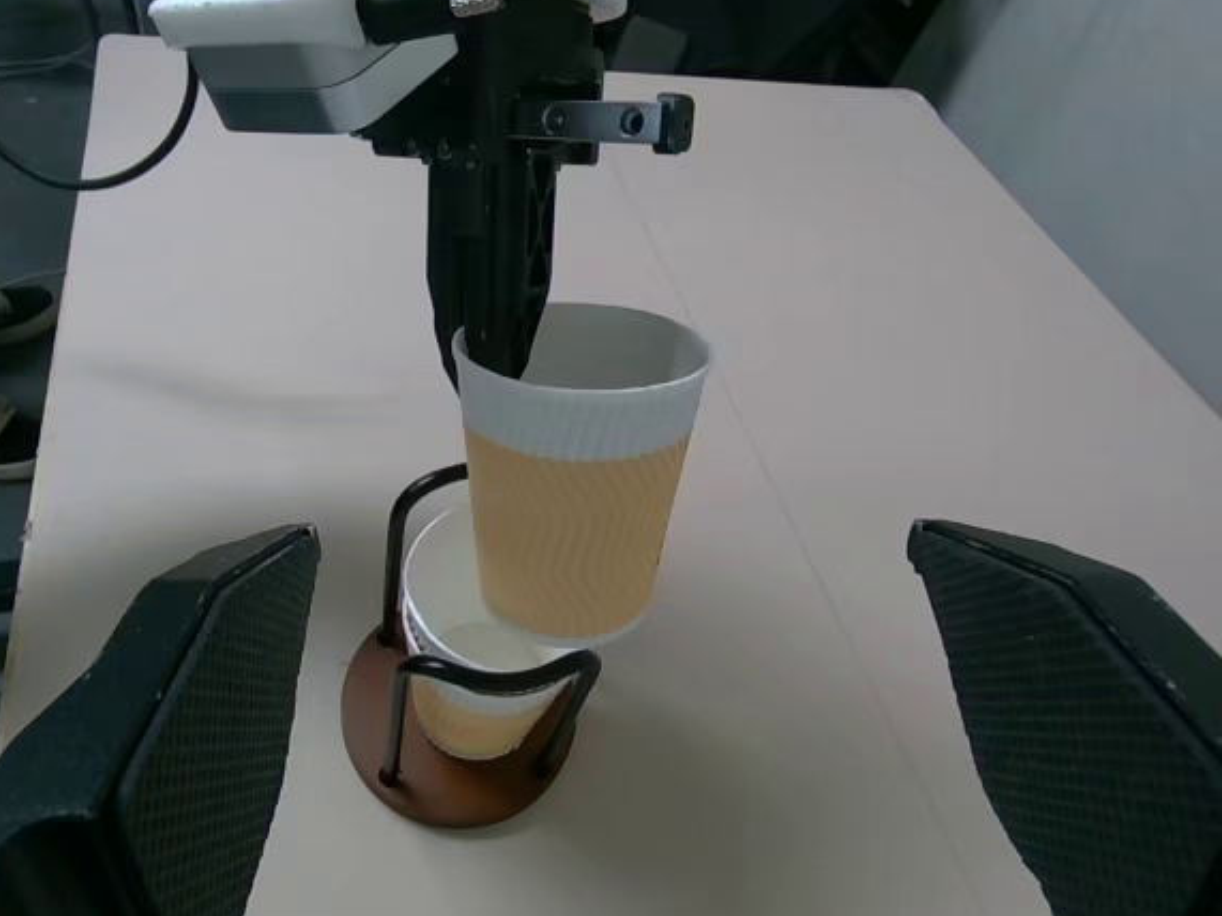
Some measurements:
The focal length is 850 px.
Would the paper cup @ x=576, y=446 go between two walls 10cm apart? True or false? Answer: True
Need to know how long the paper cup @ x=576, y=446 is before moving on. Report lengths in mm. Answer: 105mm end to end.
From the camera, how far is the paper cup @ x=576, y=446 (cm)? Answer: Around 21.8cm.
